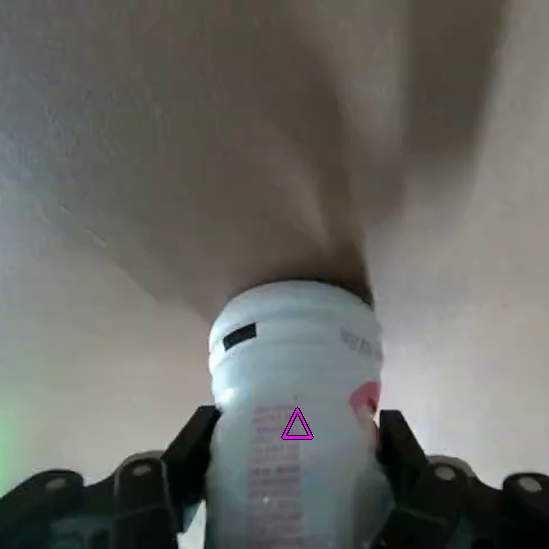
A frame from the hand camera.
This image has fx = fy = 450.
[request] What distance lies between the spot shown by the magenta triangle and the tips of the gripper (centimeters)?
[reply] 4.3cm
